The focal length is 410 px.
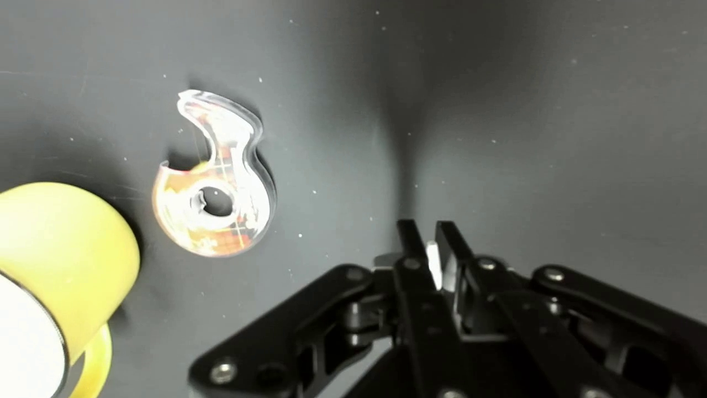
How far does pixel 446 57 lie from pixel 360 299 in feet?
0.500

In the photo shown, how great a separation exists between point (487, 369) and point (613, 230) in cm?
22.2

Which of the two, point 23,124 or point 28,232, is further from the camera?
point 23,124

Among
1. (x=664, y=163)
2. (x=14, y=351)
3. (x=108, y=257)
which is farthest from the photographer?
(x=664, y=163)

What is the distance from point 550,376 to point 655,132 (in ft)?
0.736

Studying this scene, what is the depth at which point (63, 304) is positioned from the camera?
0.581 feet

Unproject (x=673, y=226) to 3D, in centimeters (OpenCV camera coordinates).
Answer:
(20.4, 1.6, 26.1)

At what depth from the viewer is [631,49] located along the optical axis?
21.7cm

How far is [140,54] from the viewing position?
21.0cm

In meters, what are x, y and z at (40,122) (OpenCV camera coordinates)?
(-0.172, -0.043, 0.222)

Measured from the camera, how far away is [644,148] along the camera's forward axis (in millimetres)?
239

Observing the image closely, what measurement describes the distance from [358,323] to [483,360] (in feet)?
0.137

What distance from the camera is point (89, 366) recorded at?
0.245 meters

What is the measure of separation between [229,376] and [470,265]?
7.8cm

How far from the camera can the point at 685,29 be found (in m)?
0.214

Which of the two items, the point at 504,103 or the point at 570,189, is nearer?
the point at 504,103

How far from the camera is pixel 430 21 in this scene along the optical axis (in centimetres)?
20.8

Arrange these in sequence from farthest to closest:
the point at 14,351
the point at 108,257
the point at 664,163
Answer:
the point at 664,163 > the point at 108,257 > the point at 14,351

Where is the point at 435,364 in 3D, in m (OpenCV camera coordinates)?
(0.015, 0.031, 0.077)

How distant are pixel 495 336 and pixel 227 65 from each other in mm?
185

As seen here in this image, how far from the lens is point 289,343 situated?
0.092 m

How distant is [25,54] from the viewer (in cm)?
20.8

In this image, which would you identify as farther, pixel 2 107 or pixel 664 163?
pixel 664 163
